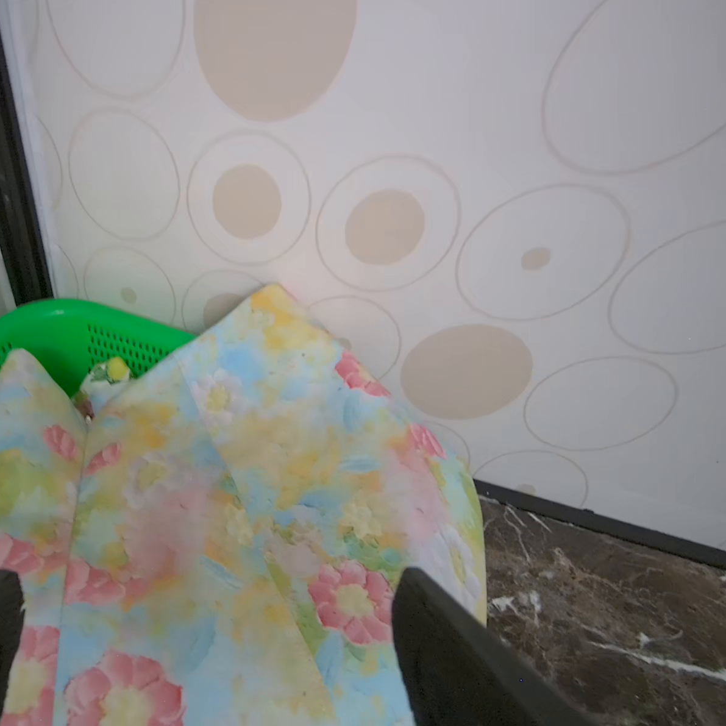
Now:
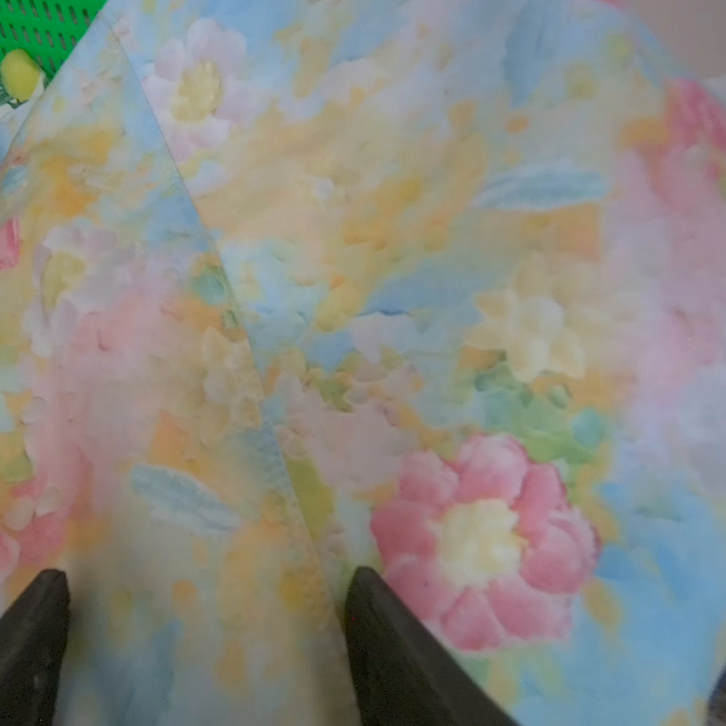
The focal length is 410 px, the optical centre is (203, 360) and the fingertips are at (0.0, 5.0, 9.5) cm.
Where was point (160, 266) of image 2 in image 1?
[204, 475]
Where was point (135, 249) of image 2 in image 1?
[191, 465]
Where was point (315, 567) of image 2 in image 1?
[282, 605]
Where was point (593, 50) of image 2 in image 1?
[372, 414]
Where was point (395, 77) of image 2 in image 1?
[304, 410]
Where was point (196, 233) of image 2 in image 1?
[219, 462]
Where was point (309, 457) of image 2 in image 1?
[277, 562]
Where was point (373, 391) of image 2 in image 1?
[303, 537]
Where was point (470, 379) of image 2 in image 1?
[341, 537]
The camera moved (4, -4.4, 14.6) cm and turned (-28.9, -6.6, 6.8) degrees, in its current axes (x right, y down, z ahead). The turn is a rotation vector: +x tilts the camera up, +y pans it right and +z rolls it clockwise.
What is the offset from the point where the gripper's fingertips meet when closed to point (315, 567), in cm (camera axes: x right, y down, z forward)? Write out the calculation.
Match in image 1: (282, 605)
Lens distortion: small, but non-square pixels can throw off triangulation
Estimated depth ≈ 8.9 cm
Right of the camera ≈ 2.4 cm
Down from the camera ≈ 4.2 cm
Offset = (right, down, depth) − fingertips = (2.4, 4.2, 8.9) − (0.0, 5.0, 9.5) = (2.4, -0.8, -0.6) cm
If I closed now, would that point be between the fingertips? maybe
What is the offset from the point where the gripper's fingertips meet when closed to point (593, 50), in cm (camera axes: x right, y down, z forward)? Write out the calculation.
Match in image 1: (372, 414)
Lens distortion: small
Corrected for the turn = (372, 414) rotated by (28.9, 6.6, -6.8) degrees = (440, 169)
Parallax in x = 440 − 593 = -153 px
Pixels from centre = 440 − 203 = 237 px
Depth = (focal length × move right − pixels from centre × move ahead) / parallax = (410 × 4 − 237 × 14.6) / (-153) = (1640 − 3460.2) / (-153) = -1820.2 / (-153) = 11.9 cm
Right of the camera ≈ 11.3 cm
Down from the camera ≈ -8.5 cm
Offset = (right, down, depth) − fingertips = (11.3, -8.5, 11.9) − (0.0, 5.0, 9.5) = (11.3, -13.5, 2.4) cm
If I closed now, would that point be between the fingertips? no
